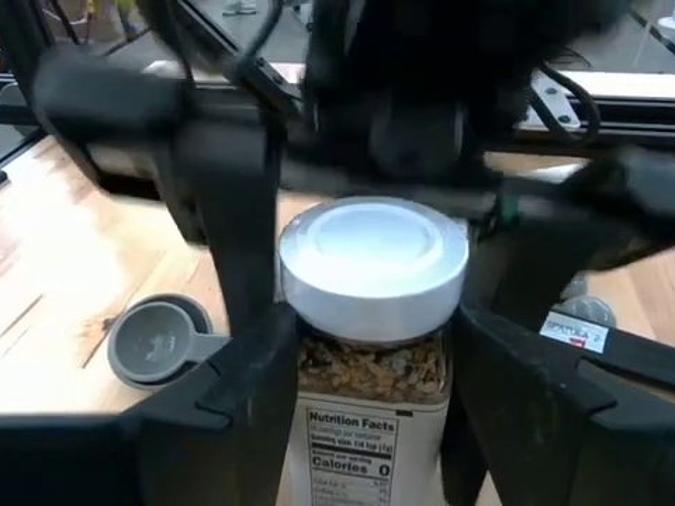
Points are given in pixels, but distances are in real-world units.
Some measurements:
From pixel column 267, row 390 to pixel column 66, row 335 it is 0.20 metres.
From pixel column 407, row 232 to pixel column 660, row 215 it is 0.07 metres.
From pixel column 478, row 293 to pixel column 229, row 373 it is 0.09 metres.
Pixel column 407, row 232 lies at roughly 0.11 metres from the camera.
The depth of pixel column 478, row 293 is 0.14 metres.
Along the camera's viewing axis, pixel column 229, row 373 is 0.07 metres out.
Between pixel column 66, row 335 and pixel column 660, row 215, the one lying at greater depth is pixel column 66, row 335.
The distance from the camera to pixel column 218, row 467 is 0.05 metres.
